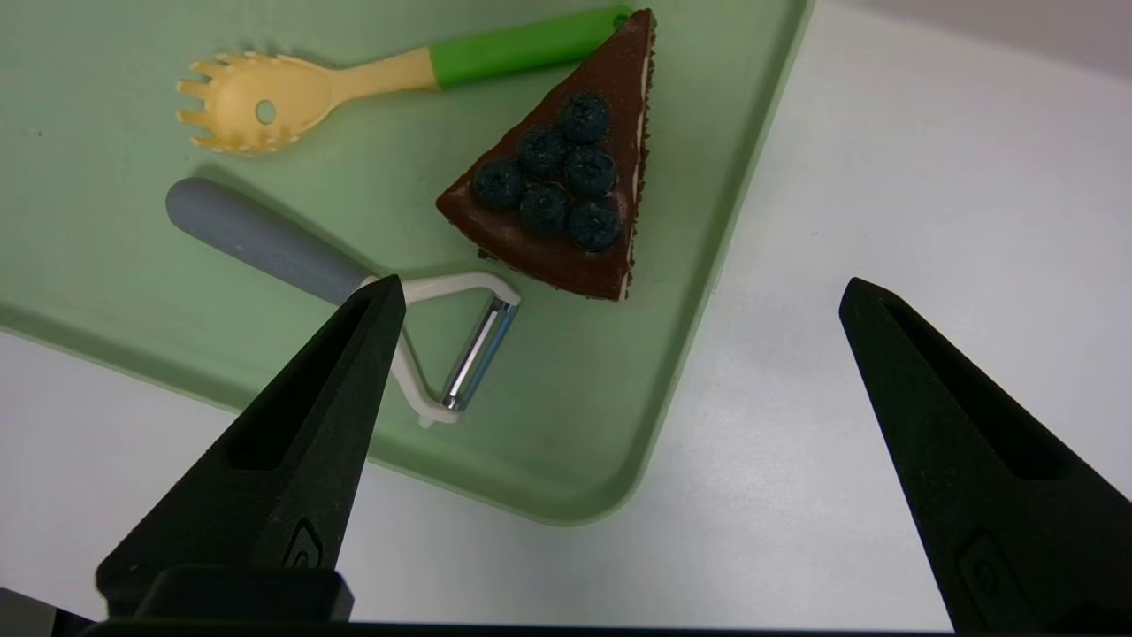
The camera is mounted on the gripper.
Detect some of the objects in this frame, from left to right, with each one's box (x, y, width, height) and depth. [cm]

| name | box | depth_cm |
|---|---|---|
| green tray | [0, 0, 811, 525] | 24.2 |
| gray vegetable peeler | [166, 178, 355, 249] | 22.2 |
| yellow green pasta spoon | [176, 6, 455, 150] | 22.9 |
| chocolate cake slice | [436, 9, 219, 292] | 17.8 |

